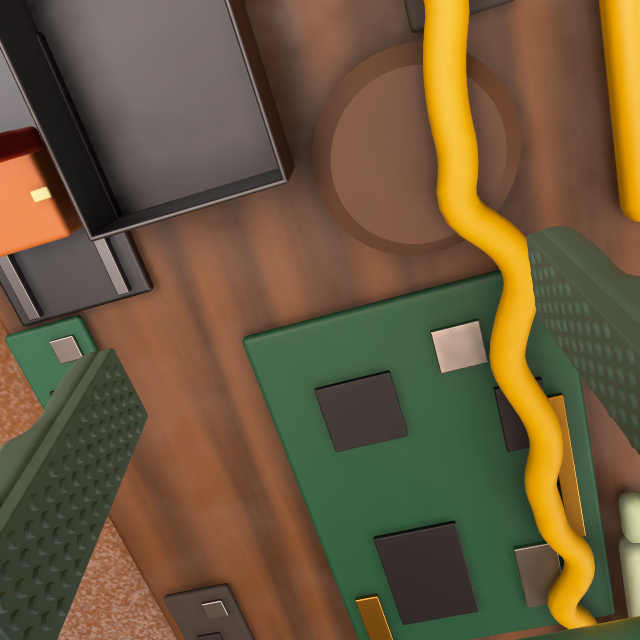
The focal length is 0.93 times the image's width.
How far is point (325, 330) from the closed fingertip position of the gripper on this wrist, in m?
0.22

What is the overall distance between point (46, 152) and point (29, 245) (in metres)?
0.05

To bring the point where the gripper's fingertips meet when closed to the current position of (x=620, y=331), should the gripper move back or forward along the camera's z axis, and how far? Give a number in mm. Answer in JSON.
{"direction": "back", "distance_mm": 53}

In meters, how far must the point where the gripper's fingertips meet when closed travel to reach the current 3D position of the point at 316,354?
0.23

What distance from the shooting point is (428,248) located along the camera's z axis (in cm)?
33.2

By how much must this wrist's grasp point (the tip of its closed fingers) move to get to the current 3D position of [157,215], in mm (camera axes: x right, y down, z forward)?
(-85, -57, 163)

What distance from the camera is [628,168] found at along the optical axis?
1.024 ft

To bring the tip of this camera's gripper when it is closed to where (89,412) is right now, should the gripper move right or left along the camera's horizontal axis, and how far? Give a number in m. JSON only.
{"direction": "left", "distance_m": 0.050}

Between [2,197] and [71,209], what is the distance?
1.32 inches

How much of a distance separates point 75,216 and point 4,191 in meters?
0.04

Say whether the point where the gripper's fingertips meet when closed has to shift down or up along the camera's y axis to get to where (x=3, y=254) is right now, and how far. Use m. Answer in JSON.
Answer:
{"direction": "up", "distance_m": 0.038}

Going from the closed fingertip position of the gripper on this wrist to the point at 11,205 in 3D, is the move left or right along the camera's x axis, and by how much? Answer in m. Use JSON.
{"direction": "left", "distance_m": 0.163}

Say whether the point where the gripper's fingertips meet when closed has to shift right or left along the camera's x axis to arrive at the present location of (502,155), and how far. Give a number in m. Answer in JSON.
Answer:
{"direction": "right", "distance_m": 0.093}

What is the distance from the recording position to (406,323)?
36.5 cm

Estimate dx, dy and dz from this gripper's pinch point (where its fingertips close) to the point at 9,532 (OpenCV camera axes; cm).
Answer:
(-5.1, 3.2, -5.0)

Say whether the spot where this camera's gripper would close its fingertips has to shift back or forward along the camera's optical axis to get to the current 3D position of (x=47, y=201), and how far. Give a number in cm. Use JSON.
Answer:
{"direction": "forward", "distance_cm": 16.5}

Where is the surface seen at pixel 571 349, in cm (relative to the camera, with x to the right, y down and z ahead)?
(5.0, 0.6, 12.0)

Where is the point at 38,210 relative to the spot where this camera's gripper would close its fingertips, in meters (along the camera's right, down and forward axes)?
(-0.149, -0.060, 0.168)

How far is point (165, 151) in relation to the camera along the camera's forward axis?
333 mm

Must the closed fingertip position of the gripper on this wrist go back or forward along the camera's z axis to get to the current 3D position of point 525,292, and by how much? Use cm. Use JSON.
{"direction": "forward", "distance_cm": 16.9}
